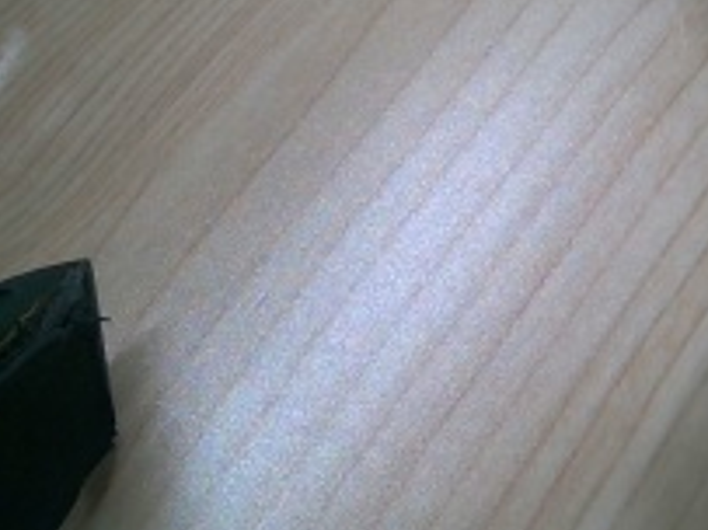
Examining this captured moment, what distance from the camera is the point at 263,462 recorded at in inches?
3.81

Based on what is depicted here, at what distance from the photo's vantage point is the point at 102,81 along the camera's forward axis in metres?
0.12

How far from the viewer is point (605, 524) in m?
0.09

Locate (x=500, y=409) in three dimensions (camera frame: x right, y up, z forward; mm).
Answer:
(19, -19, 97)

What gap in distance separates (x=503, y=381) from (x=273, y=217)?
0.04 meters

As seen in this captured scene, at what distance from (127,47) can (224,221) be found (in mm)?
38

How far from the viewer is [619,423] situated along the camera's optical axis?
3.75 inches

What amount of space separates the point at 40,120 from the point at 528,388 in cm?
8.5

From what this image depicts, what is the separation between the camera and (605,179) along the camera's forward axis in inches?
4.35

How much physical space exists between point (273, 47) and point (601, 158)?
5.5 centimetres

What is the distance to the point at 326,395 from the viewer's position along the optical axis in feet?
0.33

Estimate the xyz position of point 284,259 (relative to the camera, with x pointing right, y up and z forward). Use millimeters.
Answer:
(-10, 1, 109)

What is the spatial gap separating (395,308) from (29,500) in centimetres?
5.1

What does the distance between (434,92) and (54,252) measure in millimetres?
62

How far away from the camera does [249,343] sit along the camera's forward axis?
0.340ft

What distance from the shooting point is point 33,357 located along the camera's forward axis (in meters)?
0.07

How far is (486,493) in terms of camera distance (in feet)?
0.30

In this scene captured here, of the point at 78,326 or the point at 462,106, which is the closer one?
the point at 78,326

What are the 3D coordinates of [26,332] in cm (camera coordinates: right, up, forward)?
(-3.1, -0.6, 7.4)

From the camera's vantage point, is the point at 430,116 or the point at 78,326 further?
the point at 430,116

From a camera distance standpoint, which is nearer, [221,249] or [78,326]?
[78,326]
